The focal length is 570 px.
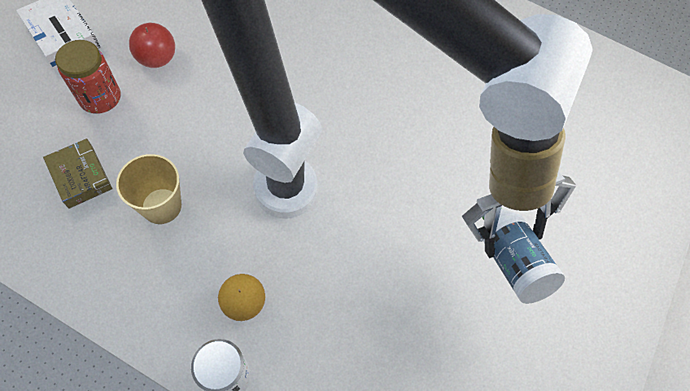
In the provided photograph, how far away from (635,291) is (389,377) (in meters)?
0.43

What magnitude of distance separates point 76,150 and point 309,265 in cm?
42.2

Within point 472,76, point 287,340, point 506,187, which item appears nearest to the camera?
point 506,187

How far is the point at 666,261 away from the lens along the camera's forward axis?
95.7 cm

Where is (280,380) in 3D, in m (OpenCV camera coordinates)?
(-0.094, 0.269, 0.834)

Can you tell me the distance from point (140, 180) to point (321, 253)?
12.10 inches

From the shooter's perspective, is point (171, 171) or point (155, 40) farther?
point (155, 40)

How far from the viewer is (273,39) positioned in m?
0.63

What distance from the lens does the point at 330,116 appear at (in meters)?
1.02

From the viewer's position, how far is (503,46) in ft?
1.61

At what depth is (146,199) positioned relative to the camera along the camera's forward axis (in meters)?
0.93

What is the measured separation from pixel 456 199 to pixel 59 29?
0.76 m

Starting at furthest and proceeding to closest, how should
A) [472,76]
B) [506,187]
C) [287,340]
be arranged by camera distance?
[472,76] → [287,340] → [506,187]

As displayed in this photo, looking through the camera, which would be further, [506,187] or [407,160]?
[407,160]

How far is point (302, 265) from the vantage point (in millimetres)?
907

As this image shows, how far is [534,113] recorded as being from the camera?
1.684 feet

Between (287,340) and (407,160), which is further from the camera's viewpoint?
(407,160)

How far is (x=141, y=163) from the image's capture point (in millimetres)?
871

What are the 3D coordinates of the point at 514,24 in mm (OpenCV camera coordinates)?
(147, -149, 496)

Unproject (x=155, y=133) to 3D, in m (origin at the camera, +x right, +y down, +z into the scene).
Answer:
(-0.327, -0.107, 0.984)

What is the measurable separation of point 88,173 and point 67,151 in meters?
0.06

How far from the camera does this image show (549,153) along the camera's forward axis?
0.57 m

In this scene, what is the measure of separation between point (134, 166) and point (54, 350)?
94.6cm
